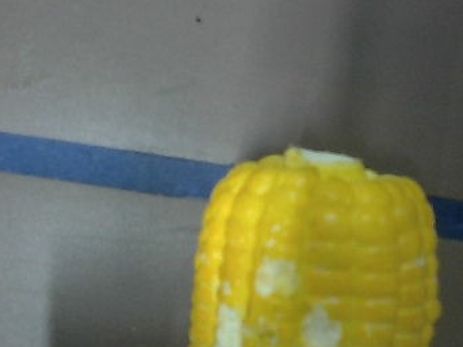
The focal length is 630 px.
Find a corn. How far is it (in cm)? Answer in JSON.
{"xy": [317, 290], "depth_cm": 11.0}
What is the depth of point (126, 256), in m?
0.16
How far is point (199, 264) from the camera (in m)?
0.13
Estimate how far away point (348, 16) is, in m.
0.15
